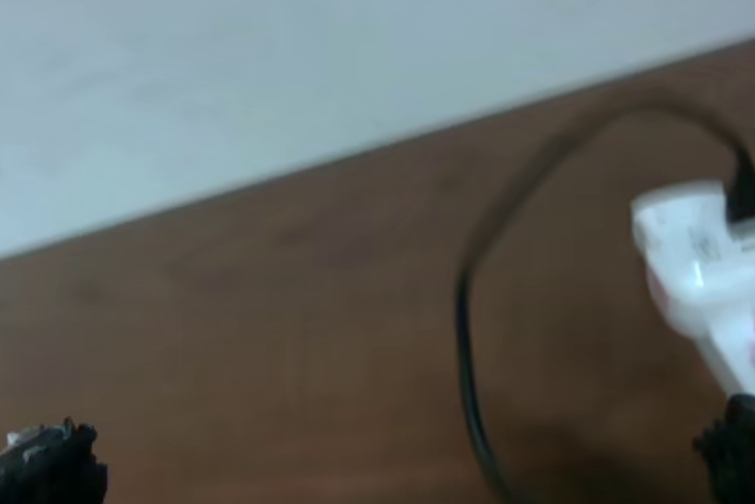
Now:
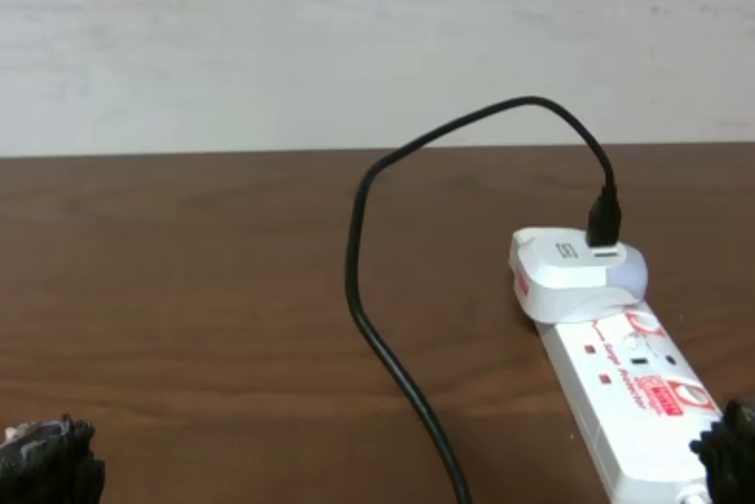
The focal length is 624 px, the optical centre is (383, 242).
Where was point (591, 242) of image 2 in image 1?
[734, 225]
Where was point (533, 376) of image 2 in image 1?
[694, 394]
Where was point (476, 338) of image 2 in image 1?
[618, 354]
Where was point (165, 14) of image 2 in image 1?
[209, 54]
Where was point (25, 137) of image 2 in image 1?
[118, 206]
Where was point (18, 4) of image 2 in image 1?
[71, 88]
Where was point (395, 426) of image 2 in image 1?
[552, 485]
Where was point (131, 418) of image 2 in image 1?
out of view
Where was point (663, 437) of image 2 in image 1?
out of view
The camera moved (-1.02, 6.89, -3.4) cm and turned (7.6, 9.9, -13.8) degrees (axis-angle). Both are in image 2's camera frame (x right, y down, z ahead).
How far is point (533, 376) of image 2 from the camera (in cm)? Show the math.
Match in image 1: (694, 394)
Lens distortion: small
Without the rotation = (694, 394) rotated by (-7.6, -9.9, 13.8) degrees = (528, 529)
Parallax in y = 529 - 376 = 153 px
Pixels from centre = 529 - 242 = 287 px
Depth = (focal length · move down - pixels from centre · move ahead) / parallax = (624 · 6.89 - 287 · (-3.4)) / 153 = (4299.36 - (-975.8)) / 153 = 5275.16 / 153 = 34.5 cm
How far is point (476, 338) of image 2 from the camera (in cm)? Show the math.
Match in image 1: (618, 354)
Lens distortion: small
Without the rotation = (618, 354) rotated by (-7.6, -9.9, 13.8) degrees = (466, 475)
Parallax in y = 475 - 338 = 137 px
Pixels from centre = 475 - 242 = 233 px
Depth = (focal length · move down - pixels from centre · move ahead) / parallax = (624 · 6.89 - 233 · (-3.4)) / 137 = (4299.36 - (-792.2)) / 137 = 5091.56 / 137 = 37.2 cm
